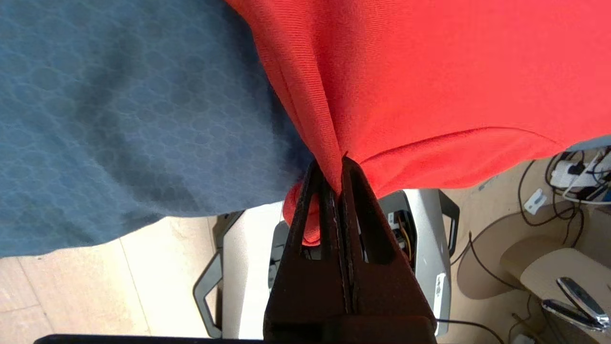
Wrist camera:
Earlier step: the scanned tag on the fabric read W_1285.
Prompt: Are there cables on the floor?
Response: Yes, there are cables on the floor.

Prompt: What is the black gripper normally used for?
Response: It is used for grasping and holding objects.

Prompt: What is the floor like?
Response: Light wood-look flooring.

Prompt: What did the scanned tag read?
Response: The scanned tag read W_1285.

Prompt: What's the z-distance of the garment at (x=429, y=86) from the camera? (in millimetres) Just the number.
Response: 144

